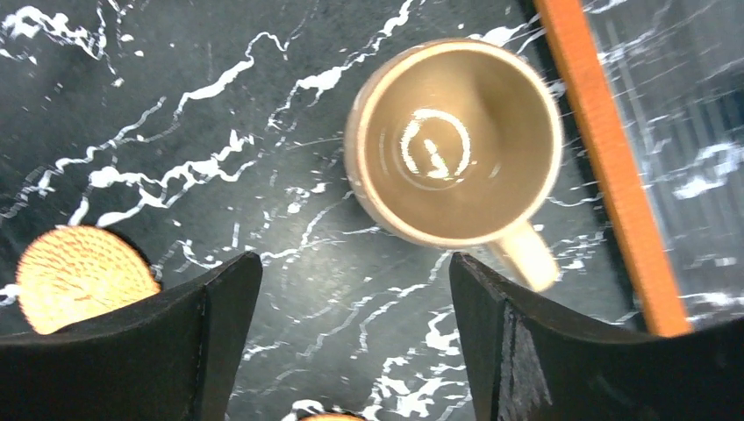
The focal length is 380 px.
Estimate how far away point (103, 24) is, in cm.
23.9
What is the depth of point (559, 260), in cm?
25.3
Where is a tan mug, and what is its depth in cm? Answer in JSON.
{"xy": [452, 140], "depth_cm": 23.2}
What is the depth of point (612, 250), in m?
0.250
